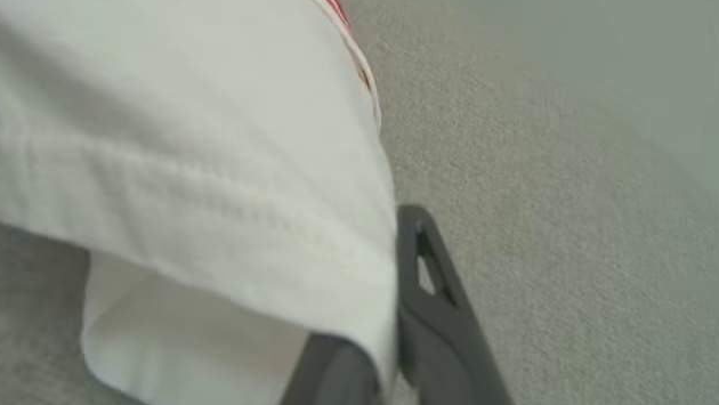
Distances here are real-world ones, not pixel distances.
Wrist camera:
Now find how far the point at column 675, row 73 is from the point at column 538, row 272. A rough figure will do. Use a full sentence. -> distance from the point at column 538, row 272 to the point at column 675, row 73 is roughly 57cm
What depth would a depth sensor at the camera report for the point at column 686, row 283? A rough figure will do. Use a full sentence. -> The point at column 686, row 283 is at a depth of 29cm.
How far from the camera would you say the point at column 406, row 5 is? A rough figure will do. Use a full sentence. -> The point at column 406, row 5 appears at a camera distance of 29cm.
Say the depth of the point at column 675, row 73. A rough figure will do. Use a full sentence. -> From the viewpoint of this photo, the point at column 675, row 73 is 66cm away.
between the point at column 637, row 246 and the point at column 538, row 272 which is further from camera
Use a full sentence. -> Measured from the camera, the farther of the point at column 637, row 246 and the point at column 538, row 272 is the point at column 637, row 246.
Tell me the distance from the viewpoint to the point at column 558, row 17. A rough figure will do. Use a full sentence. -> The point at column 558, row 17 is at a depth of 64cm.
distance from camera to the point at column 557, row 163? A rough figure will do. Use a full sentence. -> The point at column 557, row 163 sits 28cm from the camera.
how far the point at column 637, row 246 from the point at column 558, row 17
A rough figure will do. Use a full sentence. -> The distance from the point at column 637, row 246 to the point at column 558, row 17 is 44cm.
